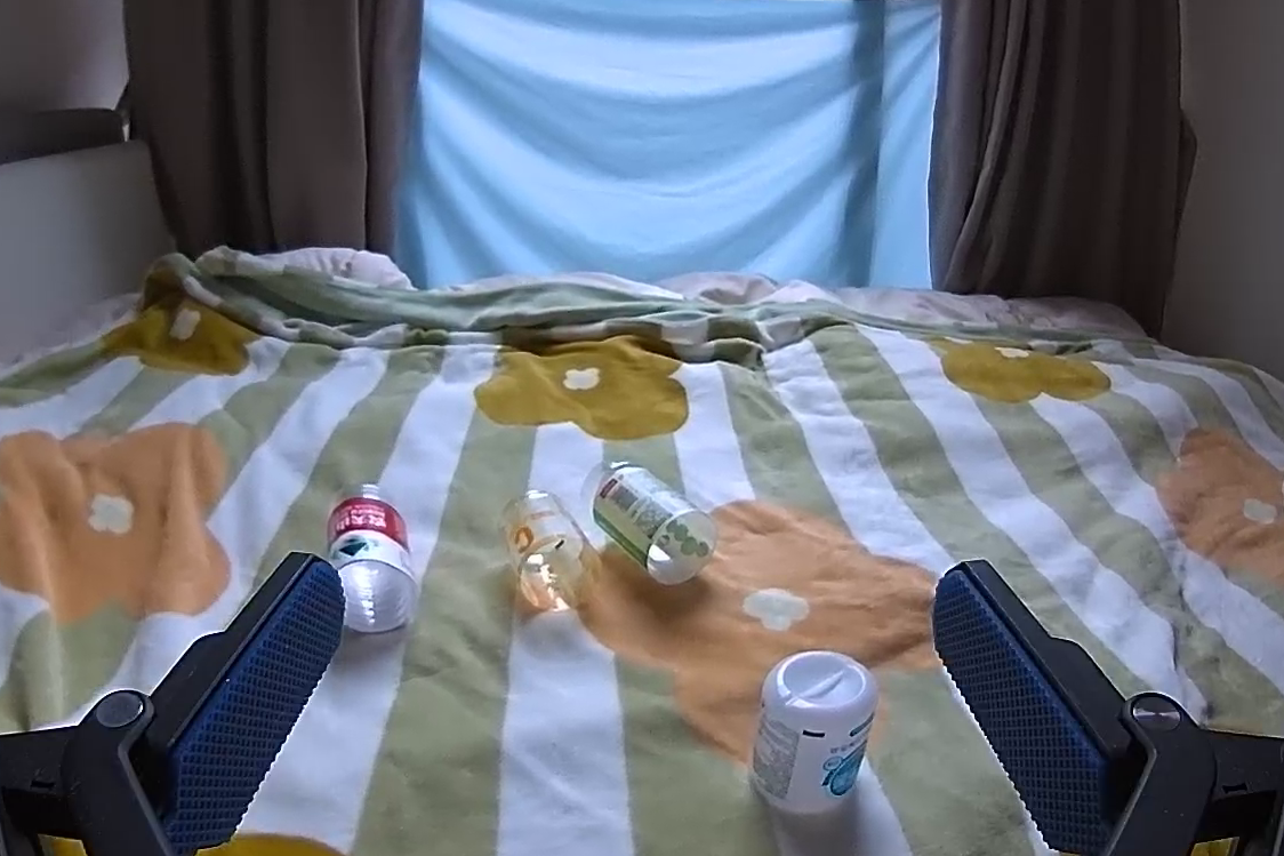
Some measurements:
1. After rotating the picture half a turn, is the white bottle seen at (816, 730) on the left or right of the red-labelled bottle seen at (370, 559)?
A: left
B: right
A: left
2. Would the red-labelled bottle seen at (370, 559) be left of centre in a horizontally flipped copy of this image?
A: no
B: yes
A: no
